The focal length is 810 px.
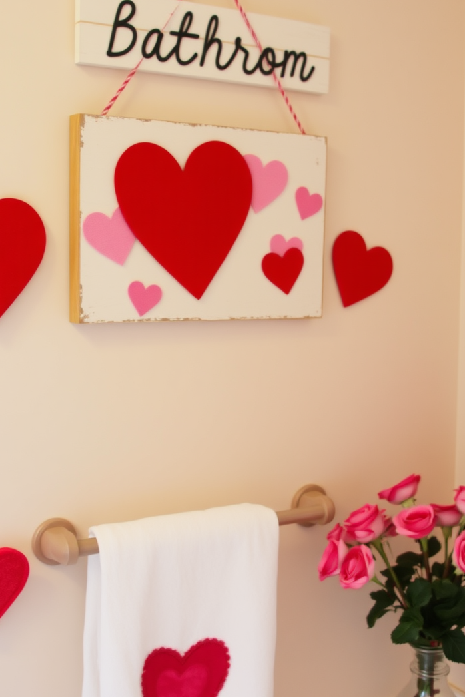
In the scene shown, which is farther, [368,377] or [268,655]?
[368,377]

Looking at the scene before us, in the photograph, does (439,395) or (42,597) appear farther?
(439,395)

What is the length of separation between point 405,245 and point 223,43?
0.42 m

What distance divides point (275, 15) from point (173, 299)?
43 centimetres

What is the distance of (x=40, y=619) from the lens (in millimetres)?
1035

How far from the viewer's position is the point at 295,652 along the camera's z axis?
125 centimetres

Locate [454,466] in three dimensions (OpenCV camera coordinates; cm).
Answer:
(39, 21, 140)

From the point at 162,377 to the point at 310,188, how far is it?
344 mm

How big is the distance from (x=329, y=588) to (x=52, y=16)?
90 centimetres

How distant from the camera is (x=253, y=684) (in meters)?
1.05

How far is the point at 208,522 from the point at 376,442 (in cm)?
39

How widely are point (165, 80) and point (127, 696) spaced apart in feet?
2.55

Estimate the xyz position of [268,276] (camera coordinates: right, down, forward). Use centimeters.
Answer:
(5, -10, 114)

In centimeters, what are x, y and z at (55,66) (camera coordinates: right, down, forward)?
(-21, -34, 101)

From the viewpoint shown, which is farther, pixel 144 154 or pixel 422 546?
pixel 422 546

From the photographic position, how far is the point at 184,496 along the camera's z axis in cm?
113

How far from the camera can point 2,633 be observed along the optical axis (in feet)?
3.31

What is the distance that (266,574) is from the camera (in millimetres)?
1051

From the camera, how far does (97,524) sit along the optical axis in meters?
1.07

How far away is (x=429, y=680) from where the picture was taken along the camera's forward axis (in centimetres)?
123

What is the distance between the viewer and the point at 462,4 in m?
1.34
